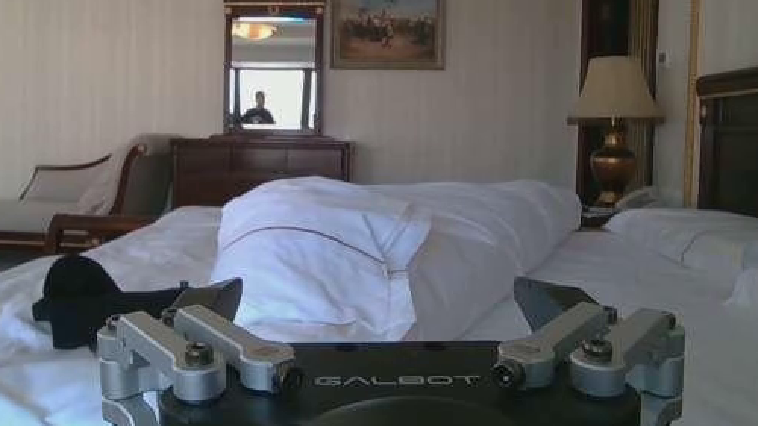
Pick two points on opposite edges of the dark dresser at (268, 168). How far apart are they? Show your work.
Physical size ~ 115.2 cm
Edges: (173, 172), (351, 165)
Apparent size = sqrt((351 - 173)**2 + (172 - 165)**2) = 178 px
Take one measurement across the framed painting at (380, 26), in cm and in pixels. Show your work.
Physical size ~ 77.9 cm
Edges: (332, 26), (443, 26)
Apparent size = 443 - 332 = 111 px
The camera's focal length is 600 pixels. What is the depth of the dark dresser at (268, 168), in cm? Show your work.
Depth = focal length * physical size / apparent size = 600 * 115.2 / 178 = 388.3 cm
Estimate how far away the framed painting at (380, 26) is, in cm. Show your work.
Depth = focal length * physical size / apparent size = 600 * 77.9 / 111 = 421.1 cm
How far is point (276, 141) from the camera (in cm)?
381.8
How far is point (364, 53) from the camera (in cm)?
423.9
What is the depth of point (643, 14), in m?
3.08
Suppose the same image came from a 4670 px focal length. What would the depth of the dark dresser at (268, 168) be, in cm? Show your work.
Depth = focal length * physical size / apparent size = 4670 * 115.2 / 178 = 3022.4 cm
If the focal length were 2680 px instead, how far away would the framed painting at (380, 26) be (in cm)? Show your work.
Depth = focal length * physical size / apparent size = 2680 * 77.9 / 111 = 1880.8 cm
